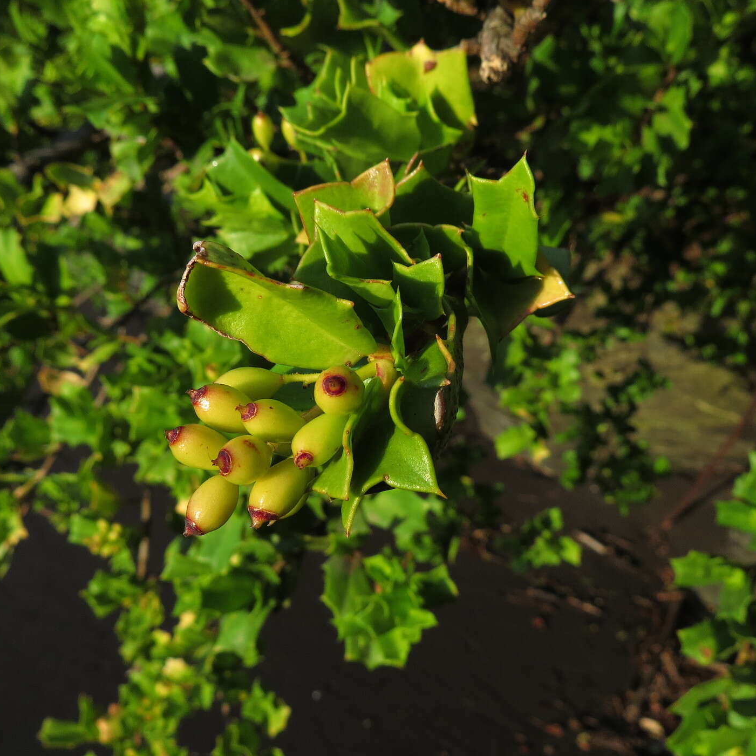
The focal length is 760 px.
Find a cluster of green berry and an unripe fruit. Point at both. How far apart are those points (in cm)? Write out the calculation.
Cluster of green berry: pixel (261, 442), depth: about 9.6 cm
Unripe fruit: pixel (252, 381), depth: about 10.1 cm
Gap across the image: about 0.8 cm
Depth gap = 10.1 - 9.6 = 0.5 cm
Straight-line distance = sqrt(gap across the image^2 + depth gap^2) = sqrt(0.8^2 + 0.5^2) = 0.9 cm
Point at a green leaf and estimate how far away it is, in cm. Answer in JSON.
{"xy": [271, 312], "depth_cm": 10.4}
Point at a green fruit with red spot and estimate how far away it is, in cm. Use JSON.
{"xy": [278, 492], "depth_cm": 9.3}
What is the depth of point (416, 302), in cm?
11.0
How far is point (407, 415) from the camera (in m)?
0.100
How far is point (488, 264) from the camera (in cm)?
12.2
